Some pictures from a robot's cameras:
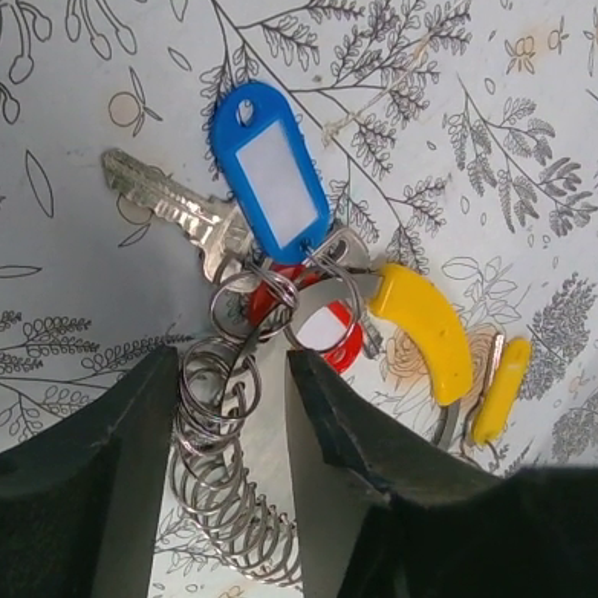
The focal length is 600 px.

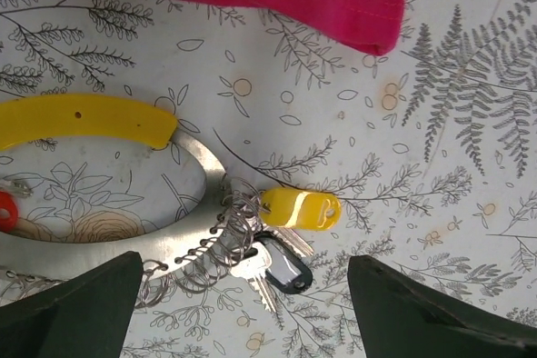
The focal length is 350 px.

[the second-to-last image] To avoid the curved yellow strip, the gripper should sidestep left.
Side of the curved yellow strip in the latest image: left.
